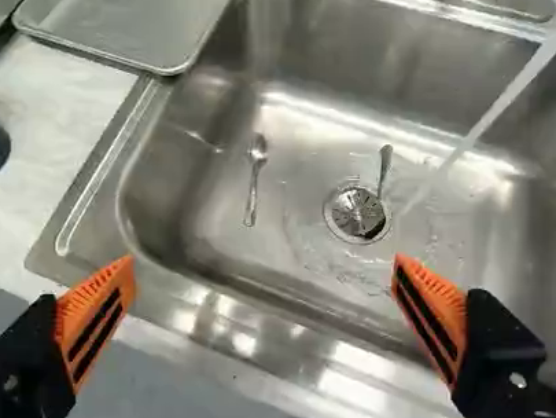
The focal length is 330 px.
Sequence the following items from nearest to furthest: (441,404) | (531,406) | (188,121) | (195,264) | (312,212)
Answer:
(531,406) < (441,404) < (188,121) < (195,264) < (312,212)

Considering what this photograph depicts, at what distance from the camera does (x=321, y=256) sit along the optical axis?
52.7 cm

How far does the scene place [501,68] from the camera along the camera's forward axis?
438 millimetres

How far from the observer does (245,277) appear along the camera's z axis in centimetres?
50.3

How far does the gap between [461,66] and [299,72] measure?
0.239m

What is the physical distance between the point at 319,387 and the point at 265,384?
0.043 m

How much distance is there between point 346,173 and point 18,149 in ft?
1.507

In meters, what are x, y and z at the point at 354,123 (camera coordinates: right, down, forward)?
(0.136, -0.153, 0.578)

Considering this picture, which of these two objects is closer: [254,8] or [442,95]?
[254,8]

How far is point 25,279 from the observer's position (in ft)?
0.956

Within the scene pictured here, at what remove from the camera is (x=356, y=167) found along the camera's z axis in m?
0.569

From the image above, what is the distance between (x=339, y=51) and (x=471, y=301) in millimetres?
455

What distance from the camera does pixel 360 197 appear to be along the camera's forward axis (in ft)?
1.829

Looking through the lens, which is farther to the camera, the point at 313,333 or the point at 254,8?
the point at 254,8

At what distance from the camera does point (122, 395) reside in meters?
0.970

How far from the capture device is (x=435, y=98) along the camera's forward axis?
0.509 m

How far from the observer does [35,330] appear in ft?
0.371

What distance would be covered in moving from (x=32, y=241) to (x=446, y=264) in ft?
1.794

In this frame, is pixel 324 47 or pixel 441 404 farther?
pixel 324 47

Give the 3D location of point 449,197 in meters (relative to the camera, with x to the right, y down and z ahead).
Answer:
(0.284, -0.020, 0.556)

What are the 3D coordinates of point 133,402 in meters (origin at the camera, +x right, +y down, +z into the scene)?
(-0.422, 0.563, 0.967)

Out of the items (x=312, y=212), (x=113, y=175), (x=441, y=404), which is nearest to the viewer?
(x=441, y=404)

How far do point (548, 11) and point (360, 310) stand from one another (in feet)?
1.515
